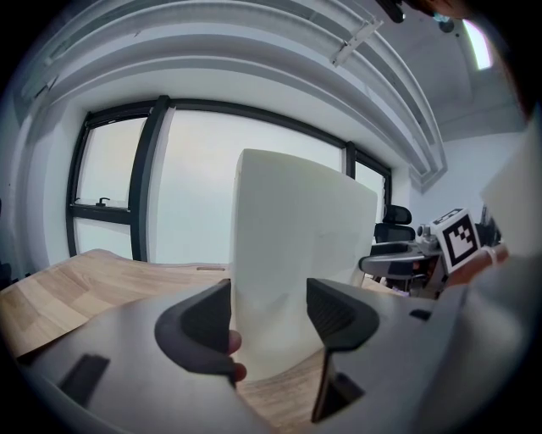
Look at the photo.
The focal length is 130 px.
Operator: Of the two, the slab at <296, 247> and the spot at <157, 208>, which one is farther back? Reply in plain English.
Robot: Of the pair the slab at <296, 247> and the spot at <157, 208>, the one farther out is the spot at <157, 208>.
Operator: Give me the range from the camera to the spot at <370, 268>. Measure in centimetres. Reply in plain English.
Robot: Looking through the camera, the spot at <370, 268> is about 15.3 centimetres away.
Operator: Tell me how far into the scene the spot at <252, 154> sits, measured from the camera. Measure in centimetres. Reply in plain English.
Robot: By my estimate, the spot at <252, 154> is 9.5 centimetres from the camera.
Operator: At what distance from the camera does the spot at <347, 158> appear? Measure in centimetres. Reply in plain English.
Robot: The spot at <347, 158> is at a depth of 109.4 centimetres.
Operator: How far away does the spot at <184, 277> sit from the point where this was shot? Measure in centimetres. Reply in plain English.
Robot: Seen from the camera, the spot at <184, 277> lies at a depth of 39.8 centimetres.
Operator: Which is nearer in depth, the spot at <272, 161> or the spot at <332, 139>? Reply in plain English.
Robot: Looking at the spot at <272, 161> and the spot at <332, 139>, the camera sits closer to the spot at <272, 161>.
